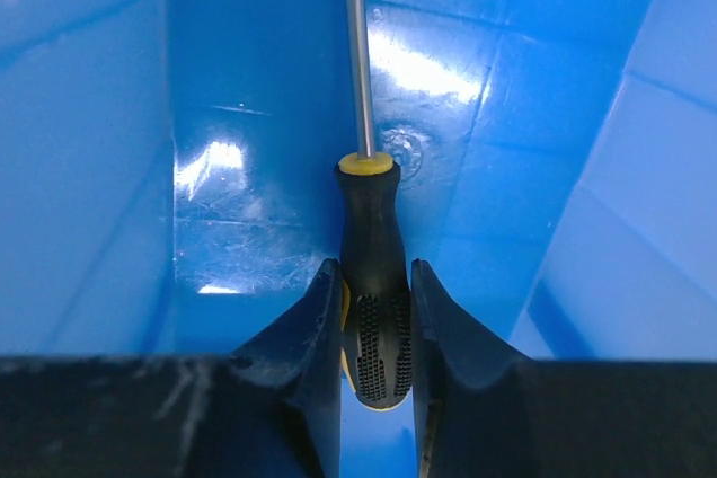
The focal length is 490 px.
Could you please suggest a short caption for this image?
Robot gripper at the handle of a screwdriver in a blue bin.

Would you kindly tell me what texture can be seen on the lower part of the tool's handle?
It has dark panels covered in rows of small raised bumps.

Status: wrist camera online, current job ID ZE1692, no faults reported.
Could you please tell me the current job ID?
ZE1692

Tell the distance of the fingers tips to the screwdriver @ x=371, y=219.
That's about 20 mm.

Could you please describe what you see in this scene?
A pair of dark gripper fingers is closed around or beside the handle of a screwdriver, which has a metal shaft and a black and yellow grip. It is seen from above against the inside of a blue container. Bright light reflects off the container's glossy bottom.

